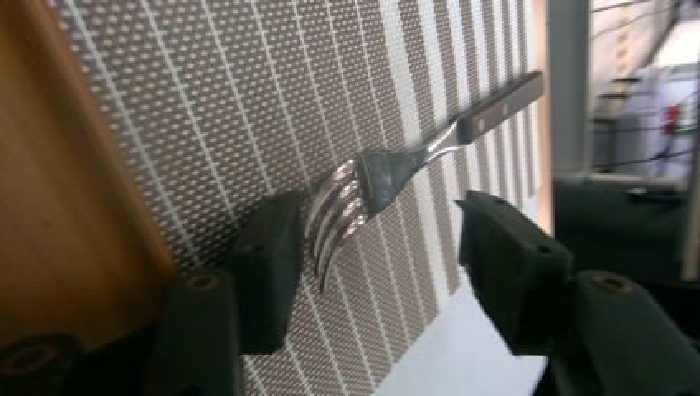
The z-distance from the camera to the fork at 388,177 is 5.2 in.
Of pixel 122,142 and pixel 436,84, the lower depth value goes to pixel 122,142.
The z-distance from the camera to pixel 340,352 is 5.0 in.
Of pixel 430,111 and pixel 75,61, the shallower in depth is pixel 75,61.
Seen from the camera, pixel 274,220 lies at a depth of 2.9 in.
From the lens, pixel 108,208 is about 2.6 in away.
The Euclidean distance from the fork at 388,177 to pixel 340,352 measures 2.6 in.
